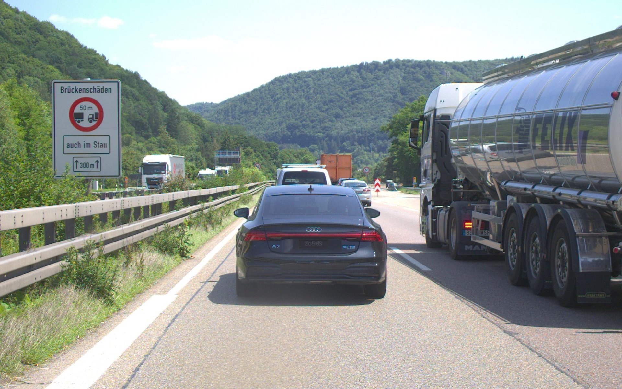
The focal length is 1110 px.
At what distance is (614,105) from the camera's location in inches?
442

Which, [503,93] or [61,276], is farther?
[503,93]

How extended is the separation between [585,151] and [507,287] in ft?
10.8

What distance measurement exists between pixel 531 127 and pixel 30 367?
29.9 ft

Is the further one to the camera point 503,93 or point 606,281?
point 503,93

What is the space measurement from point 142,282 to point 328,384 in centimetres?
689

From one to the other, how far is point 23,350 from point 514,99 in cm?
1080

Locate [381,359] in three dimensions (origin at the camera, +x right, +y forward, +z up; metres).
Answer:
(0.62, 9.43, -1.42)

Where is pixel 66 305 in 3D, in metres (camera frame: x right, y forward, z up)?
(-2.36, 10.80, -1.11)

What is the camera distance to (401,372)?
872 centimetres

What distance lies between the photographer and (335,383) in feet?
27.1

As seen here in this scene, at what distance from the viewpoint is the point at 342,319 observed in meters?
12.0

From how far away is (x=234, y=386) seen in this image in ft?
26.4

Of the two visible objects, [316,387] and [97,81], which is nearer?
[316,387]

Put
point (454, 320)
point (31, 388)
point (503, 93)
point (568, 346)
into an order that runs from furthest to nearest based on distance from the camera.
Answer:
point (503, 93) → point (454, 320) → point (568, 346) → point (31, 388)

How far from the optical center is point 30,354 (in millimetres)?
8777

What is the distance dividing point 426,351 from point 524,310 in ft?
11.5

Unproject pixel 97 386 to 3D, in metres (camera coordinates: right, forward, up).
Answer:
(-1.55, 8.12, -1.43)

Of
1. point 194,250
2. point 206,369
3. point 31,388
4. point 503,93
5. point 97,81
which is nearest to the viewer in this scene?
point 31,388

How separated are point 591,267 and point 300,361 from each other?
168 inches

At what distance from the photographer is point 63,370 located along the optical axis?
877cm

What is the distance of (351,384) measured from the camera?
8.21m

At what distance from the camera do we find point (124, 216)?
1915cm
